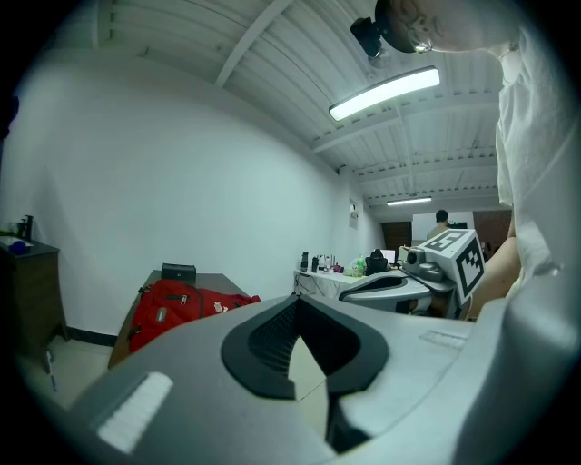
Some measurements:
> Which one is more in the foreground, the backpack at (177, 304) or the spot at pixel (377, 136)?
the backpack at (177, 304)
> Find the distance between the spot at pixel (326, 169) and the camera. (in feet)
8 feet
> Estimate depth: the spot at pixel (212, 204). (in feet)
4 feet
> what depth is the spot at pixel (403, 157) at
(in feet)
7 feet
> camera to the spot at pixel (288, 143) distance pls
(in feet)
6 feet
> What is the distance between the camera and the spot at pixel (319, 248), in feet?
7 feet
> Tell me the distance from the viewpoint to the spot at pixel (230, 237). (in feet)
4 feet
